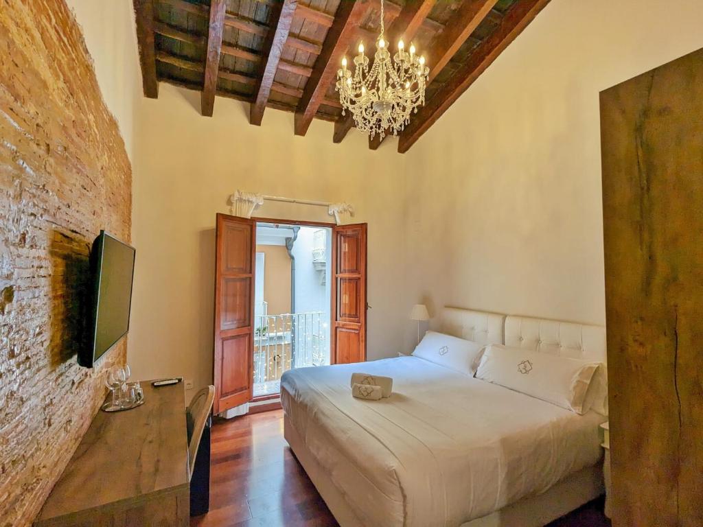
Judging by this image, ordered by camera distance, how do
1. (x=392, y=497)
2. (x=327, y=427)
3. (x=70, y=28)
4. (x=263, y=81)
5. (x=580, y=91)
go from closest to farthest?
(x=70, y=28), (x=392, y=497), (x=327, y=427), (x=580, y=91), (x=263, y=81)

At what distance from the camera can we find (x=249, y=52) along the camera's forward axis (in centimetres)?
319

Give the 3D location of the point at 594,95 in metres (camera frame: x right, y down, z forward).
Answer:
(1.93, -1.33, 2.55)

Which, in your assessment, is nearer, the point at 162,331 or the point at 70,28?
the point at 70,28

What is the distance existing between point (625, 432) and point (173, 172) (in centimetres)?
402

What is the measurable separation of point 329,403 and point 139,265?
2509mm

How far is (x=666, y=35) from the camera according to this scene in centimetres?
216

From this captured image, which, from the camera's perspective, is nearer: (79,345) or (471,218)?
(79,345)

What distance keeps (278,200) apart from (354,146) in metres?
1.40

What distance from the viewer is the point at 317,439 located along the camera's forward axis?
206cm

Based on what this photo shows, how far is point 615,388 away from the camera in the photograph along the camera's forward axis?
91 centimetres

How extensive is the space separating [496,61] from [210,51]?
2852 millimetres

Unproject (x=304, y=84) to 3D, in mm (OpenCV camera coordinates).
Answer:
(-548, -2084, 3738)

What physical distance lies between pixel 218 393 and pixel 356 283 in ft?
6.61

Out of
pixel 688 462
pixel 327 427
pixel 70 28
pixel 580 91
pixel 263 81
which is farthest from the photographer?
pixel 263 81

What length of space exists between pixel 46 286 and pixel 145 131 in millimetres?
3038

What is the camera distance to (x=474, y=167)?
12.0ft

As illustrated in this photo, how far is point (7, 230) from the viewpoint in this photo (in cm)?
78

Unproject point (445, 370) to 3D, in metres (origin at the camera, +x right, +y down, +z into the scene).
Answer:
(0.90, 1.03, 3.09)

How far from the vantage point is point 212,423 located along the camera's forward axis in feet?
11.4

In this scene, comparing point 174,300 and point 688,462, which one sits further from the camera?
point 174,300

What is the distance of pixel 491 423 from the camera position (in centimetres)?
193

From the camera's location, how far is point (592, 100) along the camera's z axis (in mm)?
2559
